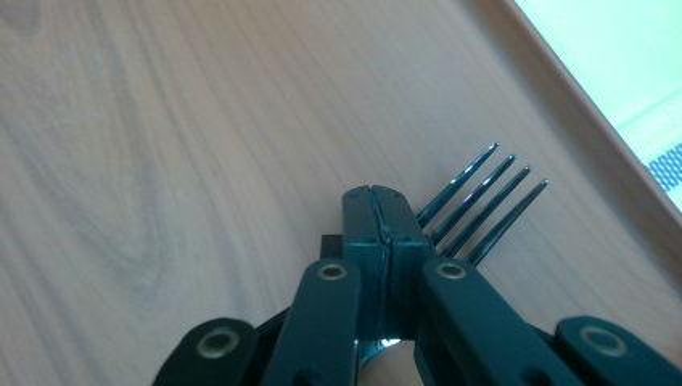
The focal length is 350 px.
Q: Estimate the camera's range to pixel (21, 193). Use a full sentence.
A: Pixel (21, 193) sits 115 mm from the camera.
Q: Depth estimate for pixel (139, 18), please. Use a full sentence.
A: The distance between the lens and pixel (139, 18) is 129 mm.
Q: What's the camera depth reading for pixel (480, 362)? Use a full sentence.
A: The estimated depth of pixel (480, 362) from the camera is 48 mm.
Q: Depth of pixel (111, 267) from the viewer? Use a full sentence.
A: The distance from the camera to pixel (111, 267) comes out to 110 mm.
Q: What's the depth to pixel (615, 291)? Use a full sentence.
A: Relative to the camera, pixel (615, 291) sits at a depth of 110 mm.
